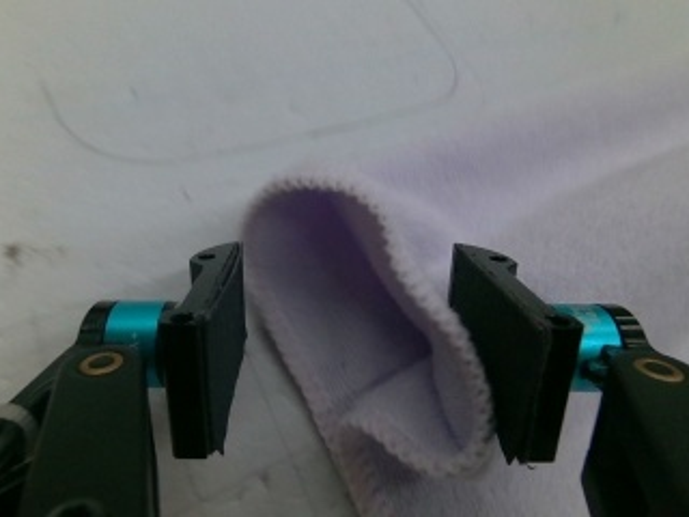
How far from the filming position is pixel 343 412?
8.7cm

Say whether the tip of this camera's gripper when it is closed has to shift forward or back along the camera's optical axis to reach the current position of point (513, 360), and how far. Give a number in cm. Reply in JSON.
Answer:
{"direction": "back", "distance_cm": 3.5}

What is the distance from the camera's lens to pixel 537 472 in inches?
3.87

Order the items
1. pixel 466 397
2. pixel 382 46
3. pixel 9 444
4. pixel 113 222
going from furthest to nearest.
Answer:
1. pixel 382 46
2. pixel 113 222
3. pixel 466 397
4. pixel 9 444

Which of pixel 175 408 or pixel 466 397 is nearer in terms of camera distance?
pixel 175 408

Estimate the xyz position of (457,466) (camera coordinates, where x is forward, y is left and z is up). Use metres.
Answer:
(0.085, -0.020, -0.037)

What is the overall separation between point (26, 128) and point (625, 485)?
14.7 cm

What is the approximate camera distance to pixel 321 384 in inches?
3.63

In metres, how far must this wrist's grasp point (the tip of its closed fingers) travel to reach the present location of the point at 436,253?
0.027

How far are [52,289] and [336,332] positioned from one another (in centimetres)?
6.4

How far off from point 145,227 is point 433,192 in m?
0.082

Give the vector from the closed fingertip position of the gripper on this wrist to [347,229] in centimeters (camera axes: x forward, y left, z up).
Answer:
(-0.7, -0.1, 1.4)

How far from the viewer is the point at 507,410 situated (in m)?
0.081

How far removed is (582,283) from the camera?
13.9 centimetres

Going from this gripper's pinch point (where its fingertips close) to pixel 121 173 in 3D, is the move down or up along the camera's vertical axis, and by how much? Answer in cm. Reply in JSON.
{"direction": "up", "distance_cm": 3.0}

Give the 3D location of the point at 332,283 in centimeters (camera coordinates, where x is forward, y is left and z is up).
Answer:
(10.0, 0.3, -0.5)

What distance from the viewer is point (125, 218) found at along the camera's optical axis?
112 mm

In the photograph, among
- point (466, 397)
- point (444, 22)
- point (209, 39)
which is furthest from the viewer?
point (444, 22)

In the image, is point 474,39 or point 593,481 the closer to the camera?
point 593,481

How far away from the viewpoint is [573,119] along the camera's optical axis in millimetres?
190

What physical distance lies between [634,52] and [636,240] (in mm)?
123

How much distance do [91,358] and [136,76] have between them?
10.4 cm

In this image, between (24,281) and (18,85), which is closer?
(24,281)

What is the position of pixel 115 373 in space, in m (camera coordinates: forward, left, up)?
(0.061, 0.031, -0.016)

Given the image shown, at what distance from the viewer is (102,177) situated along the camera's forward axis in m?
0.116

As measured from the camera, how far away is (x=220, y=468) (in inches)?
3.63

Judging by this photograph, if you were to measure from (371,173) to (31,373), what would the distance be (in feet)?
0.311
